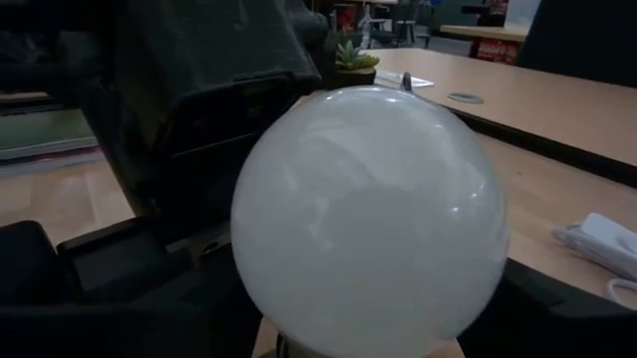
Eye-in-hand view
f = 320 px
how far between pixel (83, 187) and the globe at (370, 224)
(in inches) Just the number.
13.7
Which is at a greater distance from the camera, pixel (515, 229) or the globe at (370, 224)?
pixel (515, 229)
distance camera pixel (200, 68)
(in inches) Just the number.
3.3
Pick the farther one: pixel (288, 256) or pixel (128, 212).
pixel (128, 212)
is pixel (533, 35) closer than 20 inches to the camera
no
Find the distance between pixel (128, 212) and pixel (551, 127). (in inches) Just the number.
24.7
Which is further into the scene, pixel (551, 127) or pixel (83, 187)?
pixel (551, 127)
